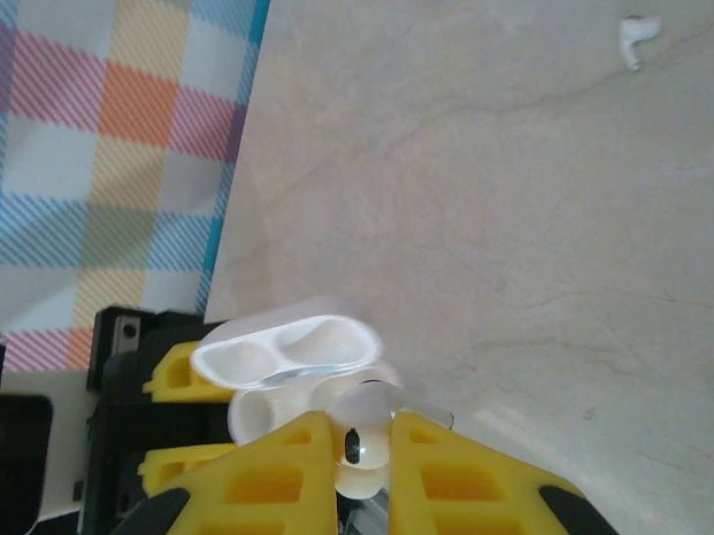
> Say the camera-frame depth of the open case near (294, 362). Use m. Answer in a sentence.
The open case near (294, 362) sits 0.126 metres from the camera.
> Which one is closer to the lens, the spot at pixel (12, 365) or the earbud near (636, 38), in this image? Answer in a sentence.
When the spot at pixel (12, 365) and the earbud near (636, 38) are compared by distance to the camera, the closer is the earbud near (636, 38).
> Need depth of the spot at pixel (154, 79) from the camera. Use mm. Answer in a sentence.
The distance between the lens and the spot at pixel (154, 79) is 575 millimetres.
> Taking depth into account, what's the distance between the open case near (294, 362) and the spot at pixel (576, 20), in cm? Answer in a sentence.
The distance of the open case near (294, 362) from the spot at pixel (576, 20) is about 33.0 centimetres.
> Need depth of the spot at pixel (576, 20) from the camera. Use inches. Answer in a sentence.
The distance from the camera to the spot at pixel (576, 20) is 12.6 inches.
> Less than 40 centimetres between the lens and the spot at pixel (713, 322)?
Yes
